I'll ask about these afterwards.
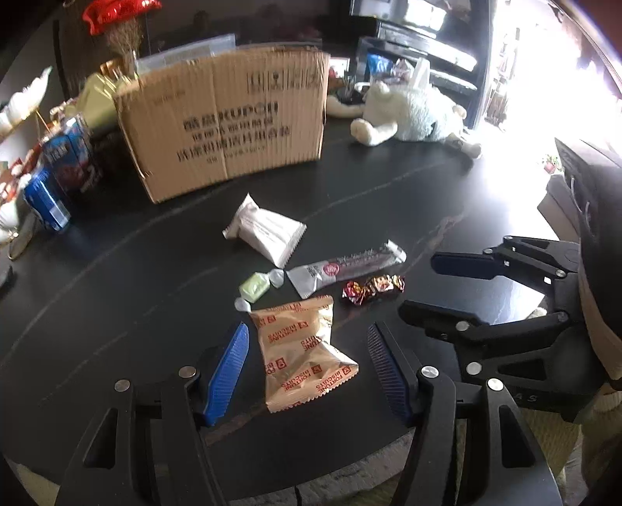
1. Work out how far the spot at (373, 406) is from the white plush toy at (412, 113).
428 mm
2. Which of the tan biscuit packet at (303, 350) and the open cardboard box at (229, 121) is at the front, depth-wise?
the tan biscuit packet
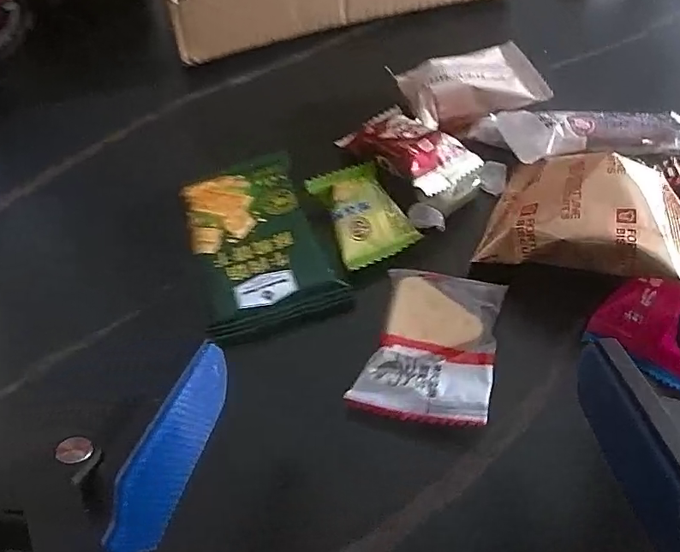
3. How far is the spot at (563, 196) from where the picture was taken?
171 mm
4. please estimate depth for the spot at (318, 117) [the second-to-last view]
250 mm
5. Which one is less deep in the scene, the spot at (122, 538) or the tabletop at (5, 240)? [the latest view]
the spot at (122, 538)
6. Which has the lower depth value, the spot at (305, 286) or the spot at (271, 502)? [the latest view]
the spot at (271, 502)
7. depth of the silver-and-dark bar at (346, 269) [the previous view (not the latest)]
203 mm
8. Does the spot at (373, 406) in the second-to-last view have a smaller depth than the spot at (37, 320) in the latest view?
yes
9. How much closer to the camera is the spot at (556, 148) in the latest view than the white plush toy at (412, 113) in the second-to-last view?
123 mm
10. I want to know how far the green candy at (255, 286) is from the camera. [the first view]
196 mm
